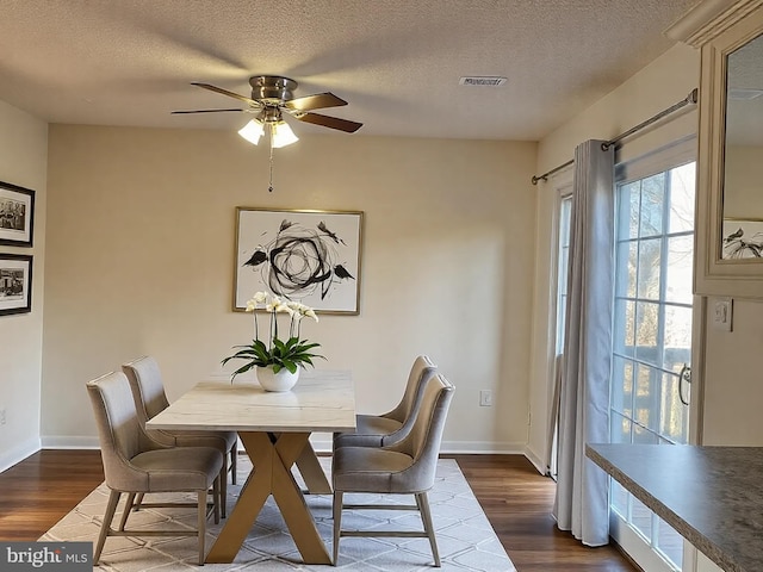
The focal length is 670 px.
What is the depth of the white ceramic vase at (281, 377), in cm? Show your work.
Edges: (256, 375), (299, 376)
Physical size ≈ 22.6 cm
Size in the image = sqrt((299 - 256)^2 + (376 - 375)^2) = 43 px
Distance = focal length * physical size / size in the image = 670 * 22.6 / 43 = 352.1 cm
